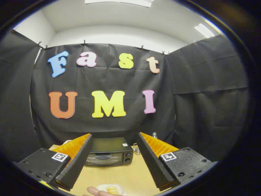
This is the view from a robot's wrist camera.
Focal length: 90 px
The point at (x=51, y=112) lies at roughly 26 inches from the camera.
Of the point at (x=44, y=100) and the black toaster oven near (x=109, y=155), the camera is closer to the black toaster oven near (x=109, y=155).
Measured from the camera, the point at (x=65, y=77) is 32 inches away.
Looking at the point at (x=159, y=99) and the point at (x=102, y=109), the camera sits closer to the point at (x=102, y=109).
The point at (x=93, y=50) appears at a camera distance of 40 inches.
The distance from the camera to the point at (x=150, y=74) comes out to 48 inches.
